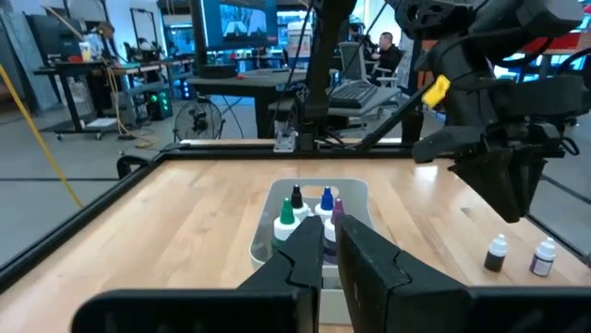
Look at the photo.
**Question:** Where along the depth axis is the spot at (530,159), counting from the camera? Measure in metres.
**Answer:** 0.314 metres

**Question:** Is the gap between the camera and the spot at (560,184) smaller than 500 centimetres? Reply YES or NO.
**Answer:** YES

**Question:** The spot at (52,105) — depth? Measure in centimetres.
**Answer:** 489.8 centimetres

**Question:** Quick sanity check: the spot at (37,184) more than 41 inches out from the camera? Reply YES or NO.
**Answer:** YES

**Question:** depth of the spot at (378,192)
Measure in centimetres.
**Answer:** 59.4 centimetres

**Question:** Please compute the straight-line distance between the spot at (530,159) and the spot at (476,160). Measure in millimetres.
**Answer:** 77 millimetres

